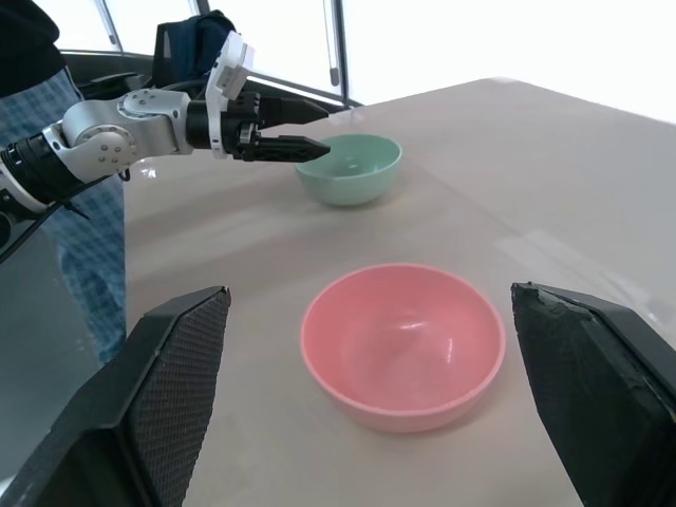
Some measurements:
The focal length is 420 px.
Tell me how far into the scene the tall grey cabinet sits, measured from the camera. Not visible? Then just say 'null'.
null
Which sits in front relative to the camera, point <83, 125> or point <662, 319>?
Point <662, 319>
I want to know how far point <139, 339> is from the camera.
Around 2.8 inches
